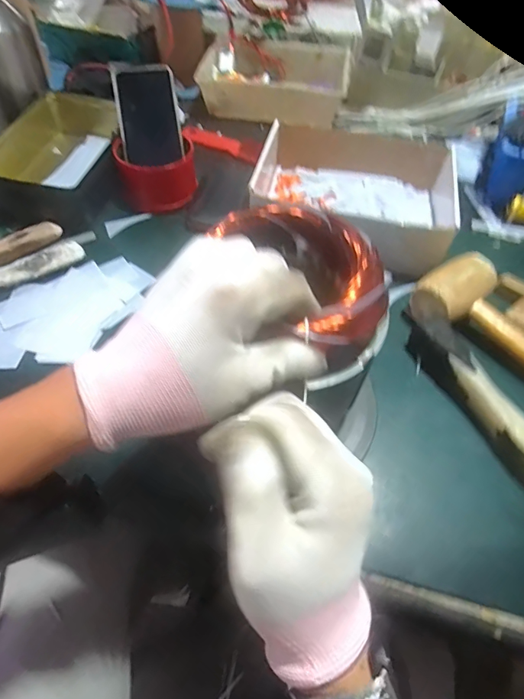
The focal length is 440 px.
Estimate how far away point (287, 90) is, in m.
0.755
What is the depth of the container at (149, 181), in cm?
59.1
